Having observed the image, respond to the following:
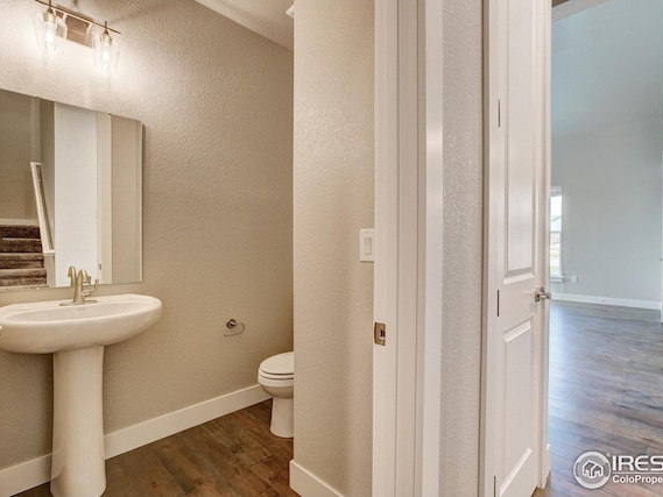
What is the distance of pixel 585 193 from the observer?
621 centimetres

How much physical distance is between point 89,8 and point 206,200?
3.73ft

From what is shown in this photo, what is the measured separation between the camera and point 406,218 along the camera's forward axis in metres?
0.84

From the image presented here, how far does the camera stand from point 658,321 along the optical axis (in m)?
4.65

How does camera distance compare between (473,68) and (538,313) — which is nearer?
(473,68)

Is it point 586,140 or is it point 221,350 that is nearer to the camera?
point 221,350

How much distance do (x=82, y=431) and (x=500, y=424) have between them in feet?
5.84

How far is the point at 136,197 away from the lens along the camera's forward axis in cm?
203

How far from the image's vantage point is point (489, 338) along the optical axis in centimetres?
110

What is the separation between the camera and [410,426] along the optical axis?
84 cm

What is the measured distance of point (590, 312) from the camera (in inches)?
209

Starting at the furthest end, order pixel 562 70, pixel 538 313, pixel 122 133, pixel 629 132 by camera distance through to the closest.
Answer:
1. pixel 629 132
2. pixel 562 70
3. pixel 122 133
4. pixel 538 313

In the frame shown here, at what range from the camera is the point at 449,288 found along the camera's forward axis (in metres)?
0.94

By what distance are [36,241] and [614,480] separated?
305cm

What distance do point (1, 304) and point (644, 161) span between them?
7.96 meters

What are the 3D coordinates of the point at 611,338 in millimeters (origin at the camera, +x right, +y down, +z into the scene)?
(3272, 1049, 3917)

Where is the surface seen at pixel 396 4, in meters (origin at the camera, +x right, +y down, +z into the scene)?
(0.16, -0.60, 0.84)

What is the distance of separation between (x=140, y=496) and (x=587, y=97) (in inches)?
254

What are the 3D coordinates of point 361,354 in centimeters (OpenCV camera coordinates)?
(12, 40, 130)

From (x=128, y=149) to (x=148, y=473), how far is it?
1717 millimetres

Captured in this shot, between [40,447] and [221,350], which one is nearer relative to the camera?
[40,447]

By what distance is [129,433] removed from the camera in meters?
1.98

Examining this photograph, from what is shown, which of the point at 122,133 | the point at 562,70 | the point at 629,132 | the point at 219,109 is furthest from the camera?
the point at 629,132
